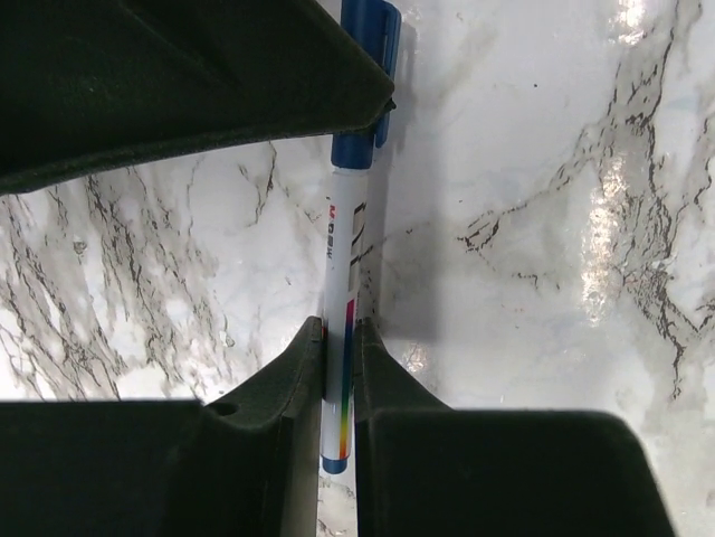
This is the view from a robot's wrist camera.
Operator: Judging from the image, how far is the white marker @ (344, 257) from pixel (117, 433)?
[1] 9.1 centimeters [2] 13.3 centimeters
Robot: [1]
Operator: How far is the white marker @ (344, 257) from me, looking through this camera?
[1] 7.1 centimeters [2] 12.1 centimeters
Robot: [2]
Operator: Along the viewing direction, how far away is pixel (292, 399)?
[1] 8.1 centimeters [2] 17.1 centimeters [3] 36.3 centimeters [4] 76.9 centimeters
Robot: [1]
